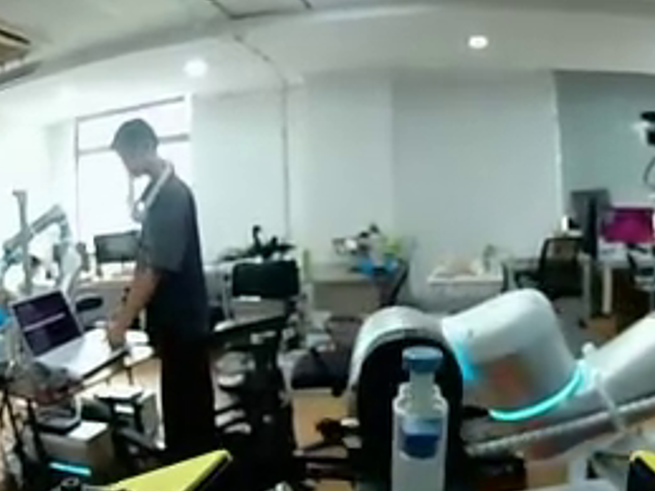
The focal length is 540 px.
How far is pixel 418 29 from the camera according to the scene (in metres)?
3.684

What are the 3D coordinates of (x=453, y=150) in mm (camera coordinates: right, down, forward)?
(1162, -891, 4861)

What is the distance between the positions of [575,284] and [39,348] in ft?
13.566

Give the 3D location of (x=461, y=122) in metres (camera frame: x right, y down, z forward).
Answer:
(1.232, -1.161, 4.843)

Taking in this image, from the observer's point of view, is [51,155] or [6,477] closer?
[6,477]

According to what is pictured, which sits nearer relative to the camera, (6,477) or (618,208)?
(6,477)

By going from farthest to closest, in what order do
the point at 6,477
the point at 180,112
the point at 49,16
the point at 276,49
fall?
1. the point at 180,112
2. the point at 276,49
3. the point at 49,16
4. the point at 6,477

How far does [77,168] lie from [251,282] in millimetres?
4311

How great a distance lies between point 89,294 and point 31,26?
2.820m

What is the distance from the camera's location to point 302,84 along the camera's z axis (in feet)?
16.383

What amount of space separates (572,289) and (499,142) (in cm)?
154.2

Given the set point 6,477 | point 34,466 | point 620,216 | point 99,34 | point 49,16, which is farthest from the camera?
point 620,216

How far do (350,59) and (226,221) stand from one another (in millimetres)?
1920

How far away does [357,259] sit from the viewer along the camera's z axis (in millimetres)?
3908

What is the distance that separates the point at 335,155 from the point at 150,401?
3.101m

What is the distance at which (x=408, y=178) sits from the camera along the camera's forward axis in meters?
4.916

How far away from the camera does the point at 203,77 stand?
4.669 m

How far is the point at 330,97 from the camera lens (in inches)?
195.26

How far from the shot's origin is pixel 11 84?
151.35 inches

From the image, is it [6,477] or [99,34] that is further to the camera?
[99,34]

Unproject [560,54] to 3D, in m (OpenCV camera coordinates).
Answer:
(1.956, -1.692, 4.141)

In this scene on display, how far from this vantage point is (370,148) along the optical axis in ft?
16.146

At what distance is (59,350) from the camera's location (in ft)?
6.046
